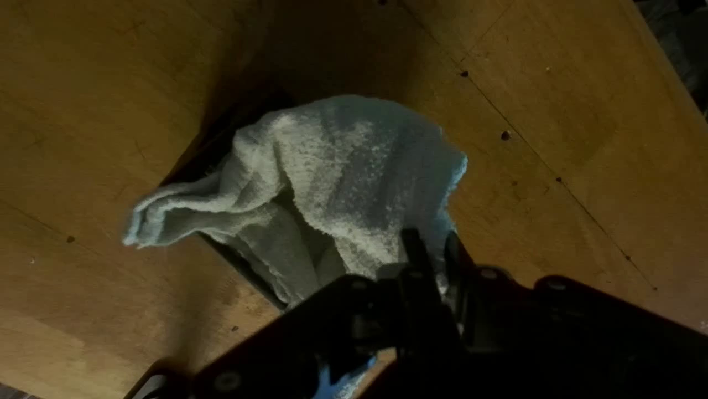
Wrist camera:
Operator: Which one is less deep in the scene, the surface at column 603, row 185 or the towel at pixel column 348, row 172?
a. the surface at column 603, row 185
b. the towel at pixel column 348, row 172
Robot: b.
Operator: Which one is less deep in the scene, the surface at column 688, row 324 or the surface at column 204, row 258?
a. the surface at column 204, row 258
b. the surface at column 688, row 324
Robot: a.
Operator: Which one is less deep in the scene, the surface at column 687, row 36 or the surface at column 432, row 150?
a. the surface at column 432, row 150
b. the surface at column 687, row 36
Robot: a.
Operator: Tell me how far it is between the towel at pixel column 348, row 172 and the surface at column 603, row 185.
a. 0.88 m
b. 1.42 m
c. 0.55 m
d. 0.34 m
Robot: d.
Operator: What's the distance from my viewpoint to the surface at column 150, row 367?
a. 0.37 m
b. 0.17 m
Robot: a.
